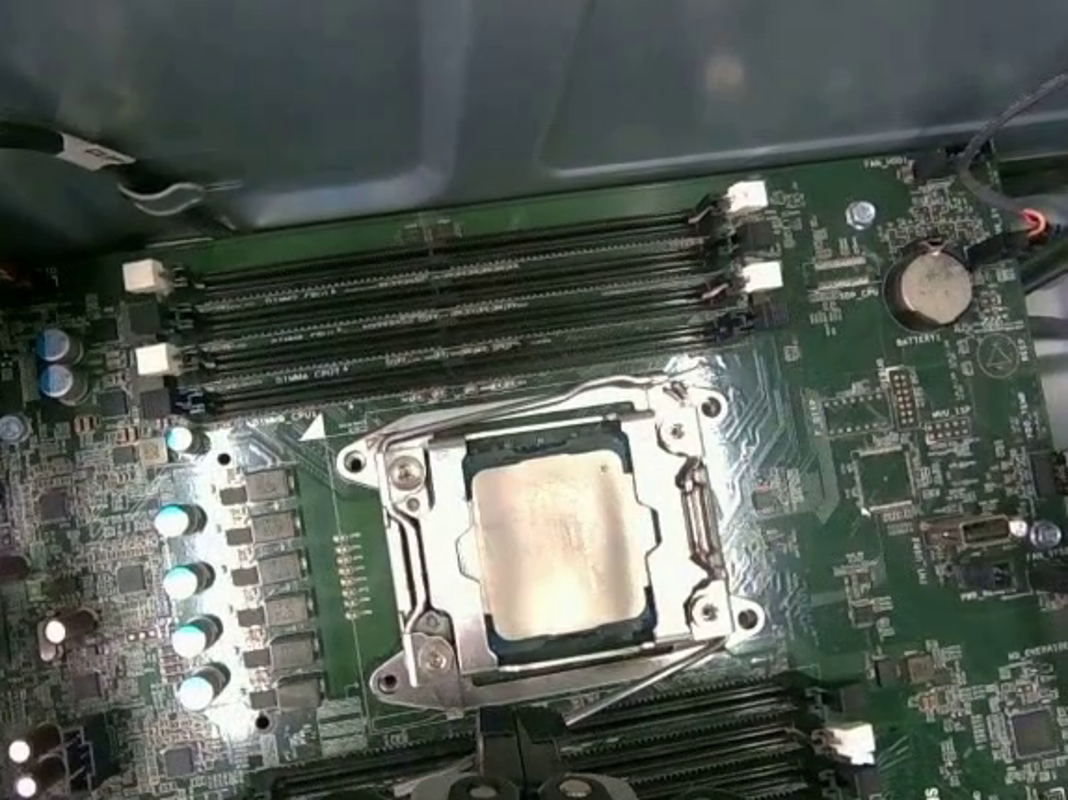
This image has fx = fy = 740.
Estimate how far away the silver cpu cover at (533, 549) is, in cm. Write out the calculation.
Real size ≈ 8.2 cm
Edge pixels: (392, 576), (712, 517)
Size in pixels = √((712 - 392)² + (576 - 517)²) = 325 px
Depth = focal length × real size / size in pixels = 740 × 8.2 / 325 = 18.7 cm
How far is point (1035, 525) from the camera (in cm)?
20.0
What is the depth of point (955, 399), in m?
0.201
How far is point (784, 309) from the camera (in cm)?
18.1
